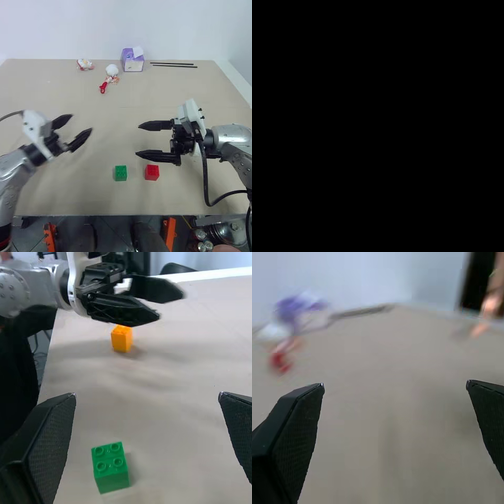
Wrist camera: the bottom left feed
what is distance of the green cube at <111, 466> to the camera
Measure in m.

0.184m

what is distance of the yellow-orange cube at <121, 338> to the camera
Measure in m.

0.364m

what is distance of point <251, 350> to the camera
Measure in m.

0.361m

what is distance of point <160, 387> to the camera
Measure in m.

0.303m

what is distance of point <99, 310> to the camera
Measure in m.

0.217m

